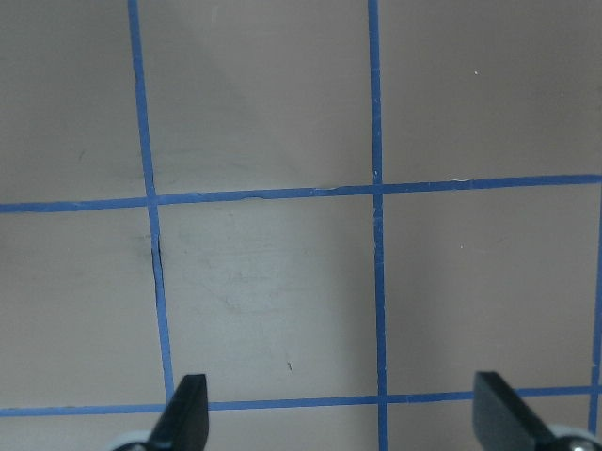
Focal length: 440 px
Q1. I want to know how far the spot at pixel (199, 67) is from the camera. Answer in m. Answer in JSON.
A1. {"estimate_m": 0.443}

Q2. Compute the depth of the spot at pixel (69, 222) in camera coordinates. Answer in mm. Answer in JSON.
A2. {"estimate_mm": 466}

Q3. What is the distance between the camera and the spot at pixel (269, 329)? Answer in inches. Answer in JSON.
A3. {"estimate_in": 19.0}

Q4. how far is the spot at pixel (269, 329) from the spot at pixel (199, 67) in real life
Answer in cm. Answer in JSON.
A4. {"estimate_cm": 28.8}

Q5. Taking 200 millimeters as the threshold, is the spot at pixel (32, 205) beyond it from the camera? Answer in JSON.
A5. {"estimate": true}

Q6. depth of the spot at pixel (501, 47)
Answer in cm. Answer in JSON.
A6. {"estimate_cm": 43.8}

